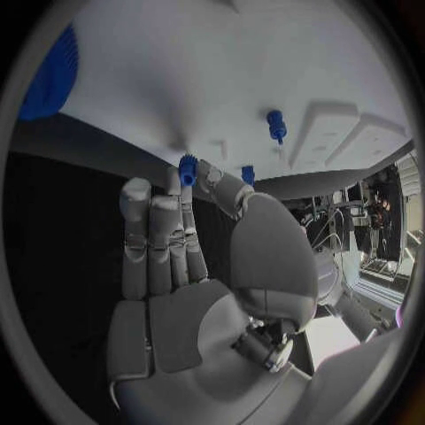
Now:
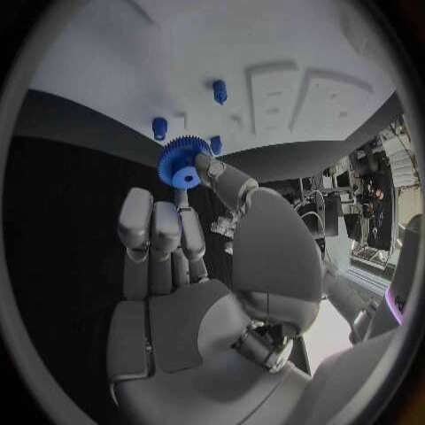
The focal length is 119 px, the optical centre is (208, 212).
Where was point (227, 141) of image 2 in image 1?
[259, 170]
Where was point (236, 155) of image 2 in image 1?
[265, 182]
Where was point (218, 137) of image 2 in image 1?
[250, 167]
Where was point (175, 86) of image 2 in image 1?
[223, 108]
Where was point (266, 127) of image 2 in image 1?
[305, 161]
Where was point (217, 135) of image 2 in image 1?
[250, 164]
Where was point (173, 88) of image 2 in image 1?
[219, 110]
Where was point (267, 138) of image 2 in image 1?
[301, 169]
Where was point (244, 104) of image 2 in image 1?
[293, 139]
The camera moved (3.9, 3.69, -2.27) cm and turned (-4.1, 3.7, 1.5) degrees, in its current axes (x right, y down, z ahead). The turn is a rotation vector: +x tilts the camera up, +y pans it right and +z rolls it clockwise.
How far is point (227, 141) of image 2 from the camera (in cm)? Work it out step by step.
Match in image 1: (259, 170)
Lens distortion: too large to triangulate
Depth by eye ≈ 21.5 cm
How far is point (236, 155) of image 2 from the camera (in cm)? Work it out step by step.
Match in image 1: (265, 182)
Lens distortion: too large to triangulate
Depth by eye ≈ 28.8 cm
